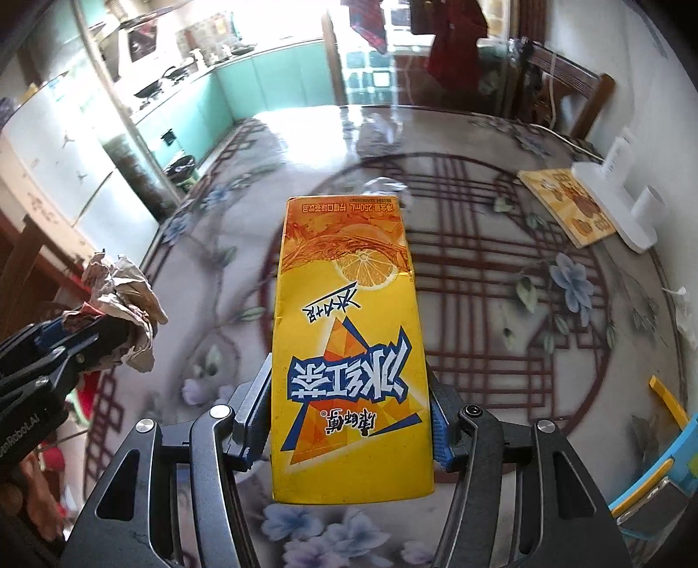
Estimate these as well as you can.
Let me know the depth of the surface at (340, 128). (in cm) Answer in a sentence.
In this image, the depth of the surface at (340, 128) is roughly 44.6 centimetres.

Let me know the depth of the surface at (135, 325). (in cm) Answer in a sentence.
In this image, the depth of the surface at (135, 325) is roughly 10.7 centimetres.

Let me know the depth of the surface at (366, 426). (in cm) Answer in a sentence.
In this image, the depth of the surface at (366, 426) is roughly 7.9 centimetres.

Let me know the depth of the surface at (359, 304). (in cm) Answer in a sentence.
In this image, the depth of the surface at (359, 304) is roughly 10.0 centimetres.

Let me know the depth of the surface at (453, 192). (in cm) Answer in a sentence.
In this image, the depth of the surface at (453, 192) is roughly 32.0 centimetres.

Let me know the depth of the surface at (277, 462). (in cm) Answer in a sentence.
In this image, the depth of the surface at (277, 462) is roughly 7.4 centimetres.

